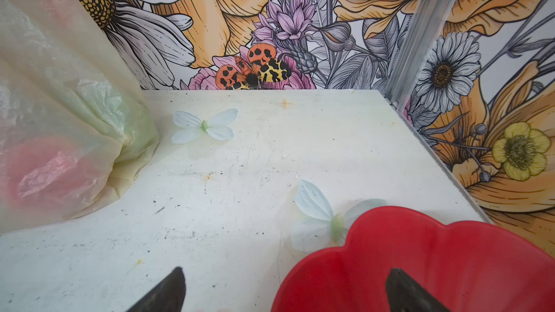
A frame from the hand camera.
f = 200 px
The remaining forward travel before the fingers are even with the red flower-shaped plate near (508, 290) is 3.2 cm.
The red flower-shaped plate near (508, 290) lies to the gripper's right.
